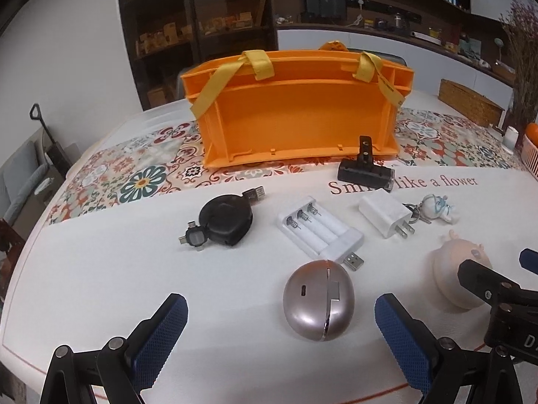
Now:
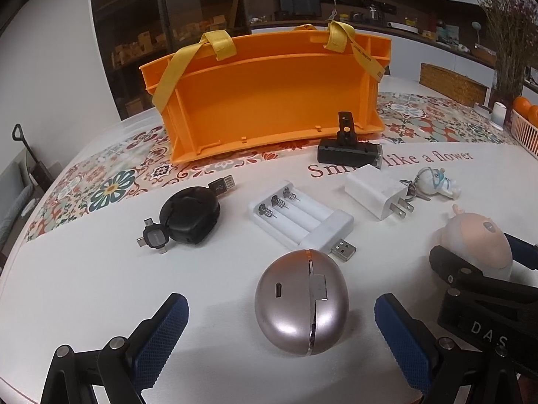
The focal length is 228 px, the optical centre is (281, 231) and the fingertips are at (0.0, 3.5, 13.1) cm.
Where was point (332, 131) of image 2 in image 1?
[352, 150]
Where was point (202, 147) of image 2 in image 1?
[234, 154]
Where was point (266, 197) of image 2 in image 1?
[294, 210]
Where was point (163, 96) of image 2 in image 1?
[203, 105]
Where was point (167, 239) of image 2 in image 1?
[205, 239]
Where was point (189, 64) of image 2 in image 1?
[230, 80]
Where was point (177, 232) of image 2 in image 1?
[216, 234]
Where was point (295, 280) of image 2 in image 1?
[315, 284]
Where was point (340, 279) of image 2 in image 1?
[349, 284]
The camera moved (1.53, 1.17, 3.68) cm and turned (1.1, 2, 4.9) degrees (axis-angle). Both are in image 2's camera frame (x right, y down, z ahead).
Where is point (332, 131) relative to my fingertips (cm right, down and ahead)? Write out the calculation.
In image 1: (352, 150)
Lens distortion: too large to triangulate
Depth ≈ 26.5 cm
Right of the camera ≈ 6.5 cm
Down from the camera ≈ -12.7 cm
Offset = (right, down, depth) − fingertips = (6.5, -12.7, 26.5) − (0.0, 3.5, 13.1) = (6.5, -16.2, 13.4) cm
Between the fingers? no
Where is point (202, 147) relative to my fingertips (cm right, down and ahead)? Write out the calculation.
In image 1: (234, 154)
Lens distortion: too large to triangulate
Depth ≈ 25.8 cm
Right of the camera ≈ -9.8 cm
Down from the camera ≈ -10.4 cm
Offset = (right, down, depth) − fingertips = (-9.8, -10.4, 25.8) − (0.0, 3.5, 13.1) = (-9.8, -13.9, 12.7) cm
Between the fingers? no
